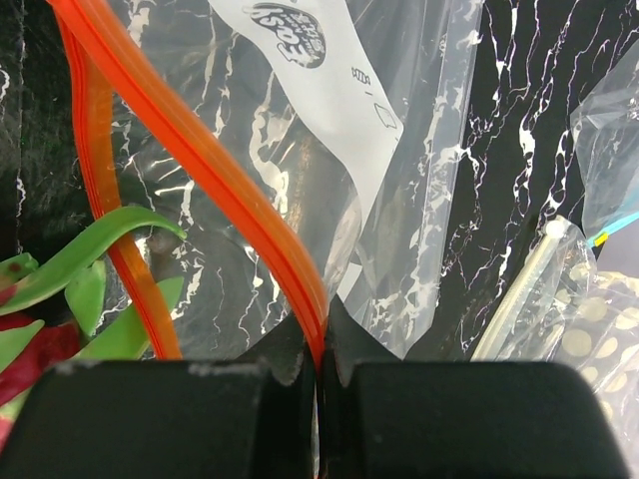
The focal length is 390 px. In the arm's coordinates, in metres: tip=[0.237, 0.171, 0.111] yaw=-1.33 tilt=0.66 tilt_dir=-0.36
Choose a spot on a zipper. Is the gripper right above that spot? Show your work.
Zipper: pixel (491, 343)
Where the gripper would land: (250, 223)
Offset right in the image ≈ 0.226 m
Offset up in the image ≈ -0.149 m
Image right, in the arm's axes = (cos(yaw), sin(yaw)) = (cos(-1.33), sin(-1.33)) = (0.238, -0.971)
Image up, in the arm's axes = (-sin(yaw), cos(yaw)) = (0.971, 0.238)
Move = offset right * image right + offset up * image up = 0.226 * (0.238, -0.971) + (-0.149) * (0.971, 0.238) = (-0.091, -0.255) m
Target = tip + move = (0.237, 0.171) + (-0.091, -0.255) = (0.146, -0.084) m
Length of the move = sqrt((-0.091)^2 + (-0.255)^2) = 0.271 m
Lined up (within 0.02 m)? 0.271 >= 0.02, so no
